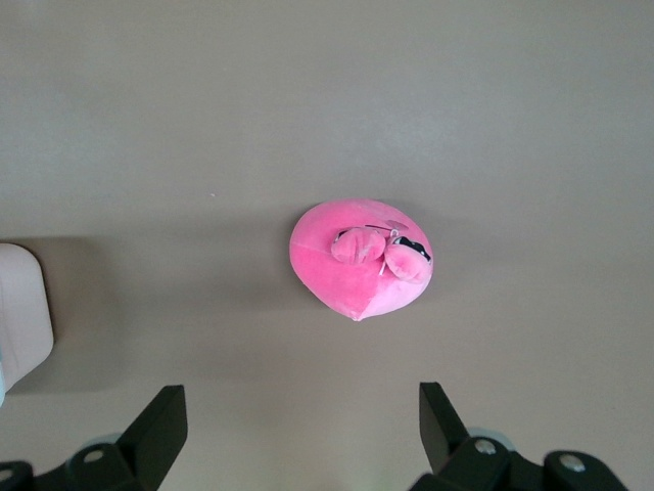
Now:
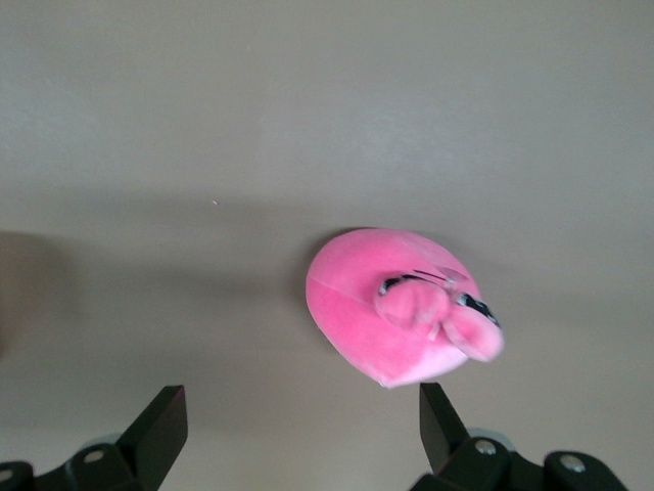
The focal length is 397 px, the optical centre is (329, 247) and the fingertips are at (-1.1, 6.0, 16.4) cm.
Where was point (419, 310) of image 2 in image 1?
[359, 248]
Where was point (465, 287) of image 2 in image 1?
[404, 233]
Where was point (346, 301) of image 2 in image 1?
[315, 254]
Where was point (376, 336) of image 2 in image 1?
[340, 278]
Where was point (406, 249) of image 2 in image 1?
[360, 210]
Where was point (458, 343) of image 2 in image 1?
[395, 272]
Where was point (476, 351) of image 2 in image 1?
[410, 276]
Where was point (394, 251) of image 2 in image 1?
[350, 212]
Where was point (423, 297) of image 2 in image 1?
[362, 238]
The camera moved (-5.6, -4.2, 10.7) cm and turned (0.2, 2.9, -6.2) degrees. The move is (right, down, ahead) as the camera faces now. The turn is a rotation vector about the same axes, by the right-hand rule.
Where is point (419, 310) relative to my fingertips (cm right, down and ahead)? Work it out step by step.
Match in image 1: (359, 248)
Lens distortion: small
Corrected for the turn = (359, 248) rotated by (-0.2, -2.9, 6.2) degrees = (339, 252)
Parallax in x = 339 - 419 = -80 px
Pixels from centre = 339 - 329 = 10 px
Depth = (focal length * move right - pixels from centre * move ahead) / parallax = (397 * (-5.6) - 10 * 10.7) / (-80) = (-2223.2 - 107) / (-80) = -2330.2 / (-80) = 29.1 cm
Right of the camera = (x - centre x) * depth / focal length = (419 - 329) * 29.1 / 397 = 6.6 cm
Down from the camera = (y - centre y) * depth / focal length = (310 - 247) * 29.1 / 397 = 4.6 cm
Offset = (right, down, depth) - fingertips = (6.6, 4.6, 29.1) - (-1.1, 6.0, 16.4) = (7.7, -1.4, 12.7) cm
If I closed now, would that point be between the fingertips? no
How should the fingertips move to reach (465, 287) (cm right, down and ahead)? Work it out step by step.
Match in image 1: (404, 233)
Lens distortion: small
Corrected for the turn = (404, 233) rotated by (-0.2, -2.9, 6.2) degrees = (384, 242)
Parallax in x = 384 - 465 = -81 px
Pixels from centre = 384 - 329 = 55 px
Depth = (focal length * move right - pixels from centre * move ahead) / parallax = (397 * (-5.6) - 55 * 10.7) / (-81) = (-2223.2 - 588.5) / (-81) = -2811.7 / (-81) = 34.7 cm
Right of the camera = (x - centre x) * depth / focal length = (465 - 329) * 34.7 / 397 = 11.9 cm
Down from the camera = (y - centre y) * depth / focal length = (287 - 247) * 34.7 / 397 = 3.5 cm
Offset = (right, down, depth) - fingertips = (11.9, 3.5, 34.7) - (-1.1, 6.0, 16.4) = (13.0, -2.5, 18.3) cm
If I closed now, would that point be between the fingertips? no
